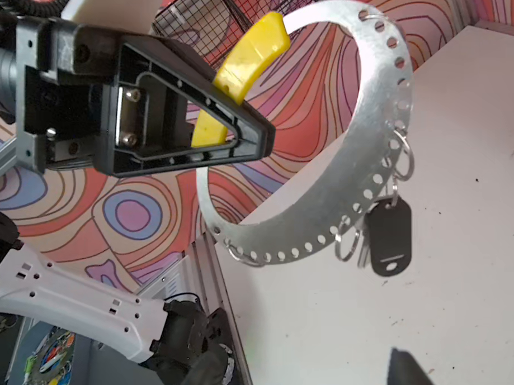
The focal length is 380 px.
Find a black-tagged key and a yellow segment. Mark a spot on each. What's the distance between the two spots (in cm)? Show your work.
Black-tagged key: pixel (390, 217), depth ~ 16.7 cm
Yellow segment: pixel (263, 44), depth ~ 17.2 cm
Offset across the image ~ 9.3 cm
Depth offset = 17.2 - 16.7 = 0.5 cm
Straight-line distance = sqrt(offset across the image**2 + depth offset**2) = sqrt(9.3**2 + 0.5**2) = 9.3 cm
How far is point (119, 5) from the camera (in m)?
0.193
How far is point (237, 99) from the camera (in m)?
0.181
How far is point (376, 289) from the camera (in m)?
0.535
